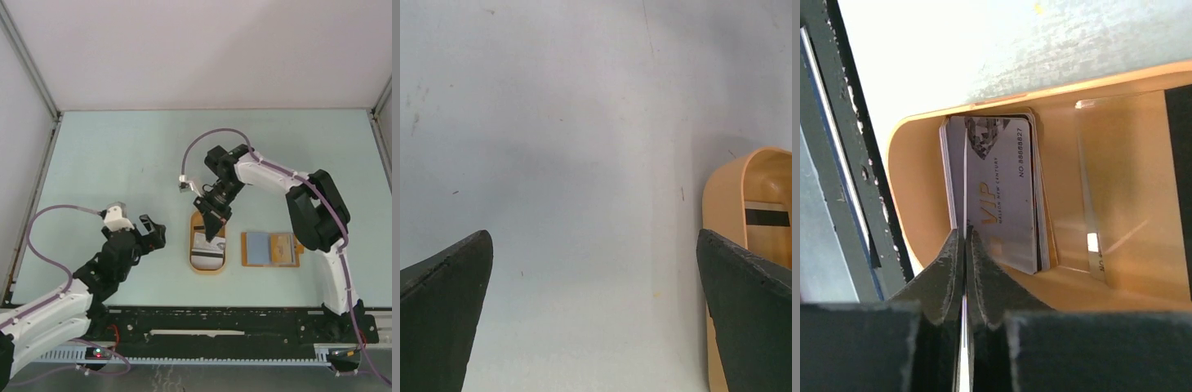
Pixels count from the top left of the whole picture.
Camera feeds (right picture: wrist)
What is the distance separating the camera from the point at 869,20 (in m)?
0.234

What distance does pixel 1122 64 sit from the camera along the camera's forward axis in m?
0.142

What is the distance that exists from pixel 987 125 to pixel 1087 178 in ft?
0.179

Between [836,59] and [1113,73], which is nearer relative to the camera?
[1113,73]

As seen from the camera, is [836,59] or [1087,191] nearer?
[1087,191]

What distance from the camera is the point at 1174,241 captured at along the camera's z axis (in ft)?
0.478

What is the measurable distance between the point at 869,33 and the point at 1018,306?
23.3 centimetres

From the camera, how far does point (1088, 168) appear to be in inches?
6.28

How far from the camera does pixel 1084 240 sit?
0.175m

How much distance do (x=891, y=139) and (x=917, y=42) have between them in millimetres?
68

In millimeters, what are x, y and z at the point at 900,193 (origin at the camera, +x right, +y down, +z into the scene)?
(-57, -1, 205)

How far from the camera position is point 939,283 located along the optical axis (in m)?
0.087

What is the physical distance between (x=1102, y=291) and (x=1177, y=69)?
110 mm

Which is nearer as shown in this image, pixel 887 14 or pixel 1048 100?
pixel 1048 100

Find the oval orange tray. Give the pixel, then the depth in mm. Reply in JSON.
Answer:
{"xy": [906, 176], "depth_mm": 204}

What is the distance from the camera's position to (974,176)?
0.190m

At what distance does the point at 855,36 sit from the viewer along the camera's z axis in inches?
9.84

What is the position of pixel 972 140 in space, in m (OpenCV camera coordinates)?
(-0.012, -0.028, 0.182)
